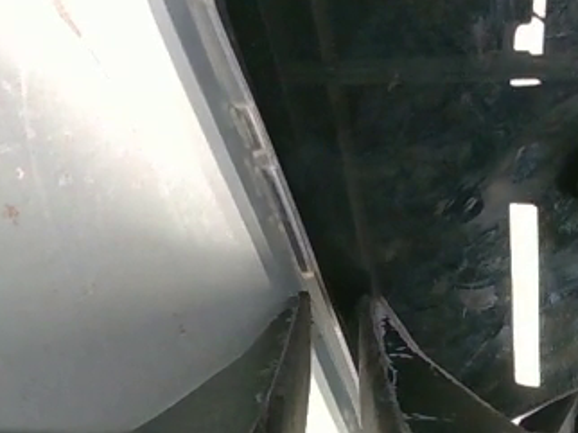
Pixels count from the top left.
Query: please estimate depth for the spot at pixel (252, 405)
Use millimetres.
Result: It's roughly 88 millimetres from the lens.
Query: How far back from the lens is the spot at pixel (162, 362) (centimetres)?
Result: 12.7 centimetres from the camera.
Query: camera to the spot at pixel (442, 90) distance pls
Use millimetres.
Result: The spot at pixel (442, 90) sits about 131 millimetres away.
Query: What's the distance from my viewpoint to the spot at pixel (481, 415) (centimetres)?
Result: Roughly 8.2 centimetres from the viewpoint.
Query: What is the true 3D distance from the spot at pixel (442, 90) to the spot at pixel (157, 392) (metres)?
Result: ~0.076 metres
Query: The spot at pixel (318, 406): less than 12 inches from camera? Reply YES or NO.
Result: YES
